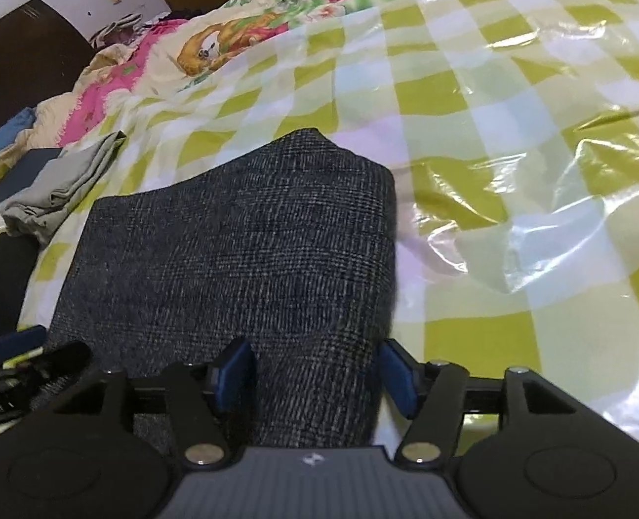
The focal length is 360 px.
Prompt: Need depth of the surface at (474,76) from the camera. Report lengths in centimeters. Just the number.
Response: 25.3

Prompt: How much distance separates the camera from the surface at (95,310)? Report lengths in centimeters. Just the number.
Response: 20.3

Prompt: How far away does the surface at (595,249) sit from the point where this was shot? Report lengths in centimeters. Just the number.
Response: 14.6

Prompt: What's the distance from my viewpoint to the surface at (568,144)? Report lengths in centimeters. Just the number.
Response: 18.0

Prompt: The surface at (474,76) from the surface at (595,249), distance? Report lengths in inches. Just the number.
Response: 7.1

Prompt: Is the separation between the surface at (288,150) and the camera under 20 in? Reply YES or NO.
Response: YES.

